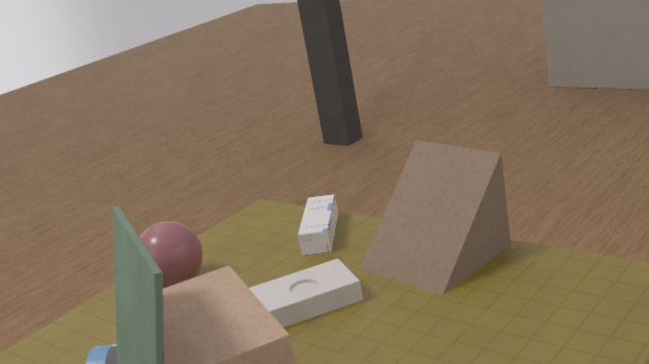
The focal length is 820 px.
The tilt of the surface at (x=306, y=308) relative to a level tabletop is 90 deg.
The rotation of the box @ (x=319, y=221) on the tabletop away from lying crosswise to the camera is 85 deg.
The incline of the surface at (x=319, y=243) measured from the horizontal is 90 deg.
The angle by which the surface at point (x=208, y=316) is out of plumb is 90 deg.
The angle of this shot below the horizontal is 21 deg.
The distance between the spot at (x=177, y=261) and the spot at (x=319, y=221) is 152 millimetres.
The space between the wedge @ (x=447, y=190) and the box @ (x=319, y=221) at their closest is 51 millimetres.
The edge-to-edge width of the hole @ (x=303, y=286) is 26 millimetres.
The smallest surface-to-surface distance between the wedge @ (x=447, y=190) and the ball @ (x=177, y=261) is 155 millimetres.
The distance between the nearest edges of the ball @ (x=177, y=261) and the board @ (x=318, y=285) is 68 millimetres.
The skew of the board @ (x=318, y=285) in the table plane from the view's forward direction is 73 deg.
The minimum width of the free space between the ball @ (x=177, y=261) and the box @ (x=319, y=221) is 95 millimetres.
